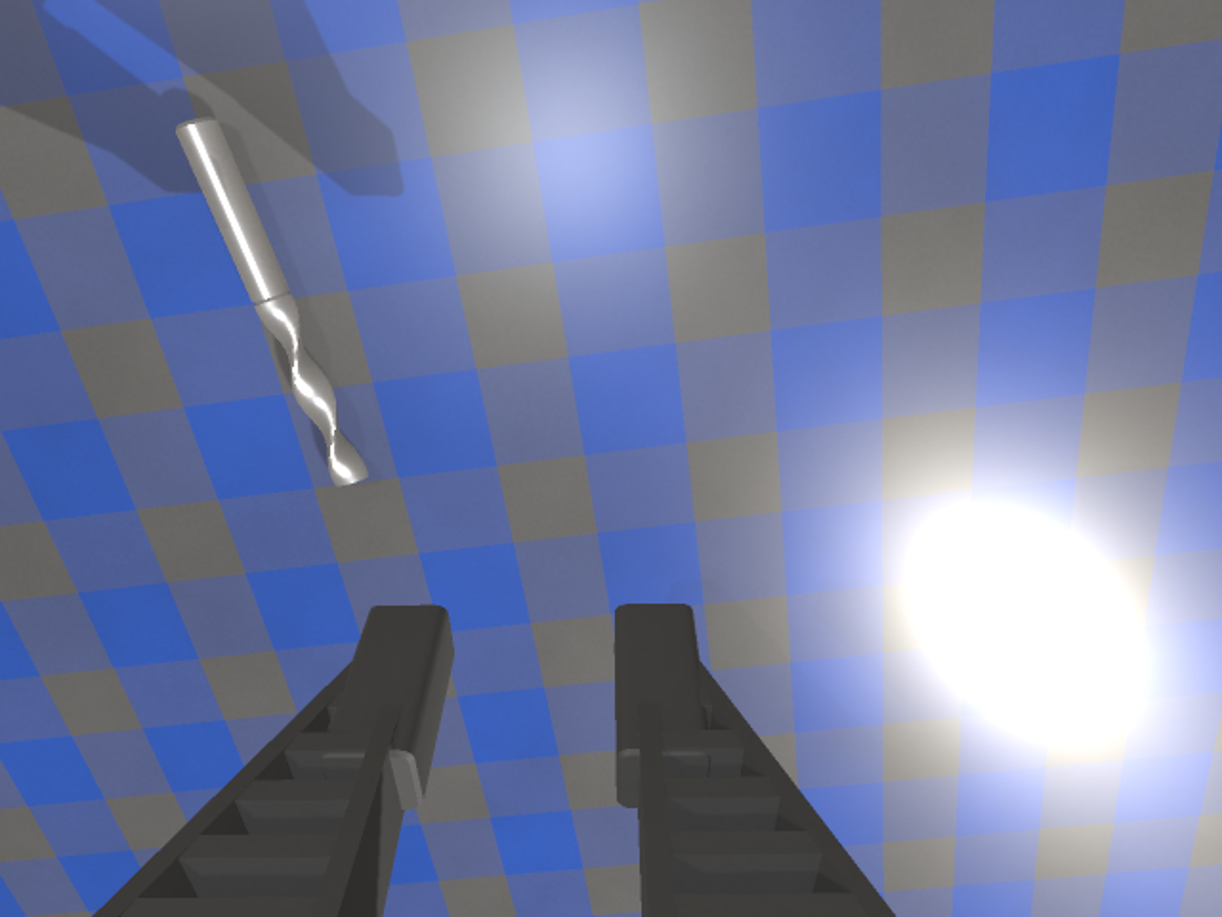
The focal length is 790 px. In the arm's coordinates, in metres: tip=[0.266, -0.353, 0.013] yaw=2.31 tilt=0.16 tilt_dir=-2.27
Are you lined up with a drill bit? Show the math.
Drill bit: pixel (266, 283)
Where the gripper would land: (567, 436)
Offset right in the picture ≈ -0.058 m
Offset up in the picture ≈ 0.035 m
Picture right, in the arm's axes = (cos(yaw), sin(yaw)) = (cos(2.31), sin(2.31)) = (-0.674, 0.739)
Picture up, in the arm's axes = (-sin(yaw), cos(yaw)) = (-0.739, -0.674)
Move = offset right · picture right + offset up · picture up = -0.058 · (-0.674, 0.739) + 0.035 · (-0.739, -0.674) = (0.013, -0.066) m
New position = tip + move = (0.266, -0.353) + (0.013, -0.066) = (0.279, -0.419) m
Length of the move = √(0.013² + (-0.066)²) = 0.067 m
Lined up (within 0.02 m)? 0.067 ≥ 0.02, so no
